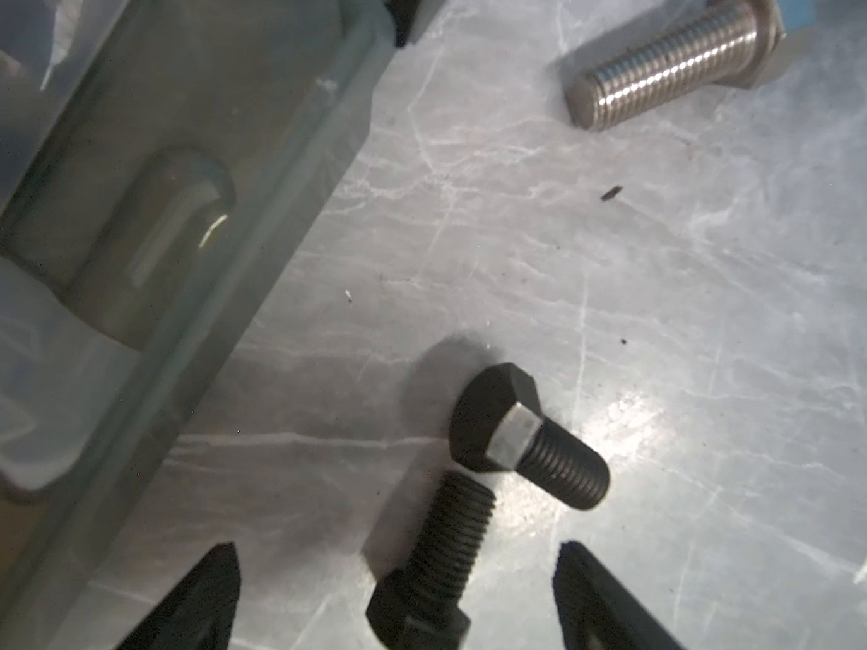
Input: For alignment with the black bolt at (416, 619), how much vertical motion in the tool frame does the gripper need? A rough figure will do. Tell me briefly.
Output: Estimate: 14 millimetres down.
Input: Looking down the gripper's axis, how far ahead of the tips is the long silver bolt at (744, 40)? A rough figure will do. Tell me briefly.
Output: Roughly 55 millimetres ahead of the tips.
Input: What left-right and up-down translation of the end effector aligns it with the long silver bolt at (744, 40), leaving depth alone? A rough figure will do. Answer in a sentence.
Output: Adjust 83 millimetres right and 99 millimetres up.
Input: lateral delta fingertips to the black bolt at (416, 619)
A rough figure will do. Tell me briefly.
Output: Just about 5 millimetres right.
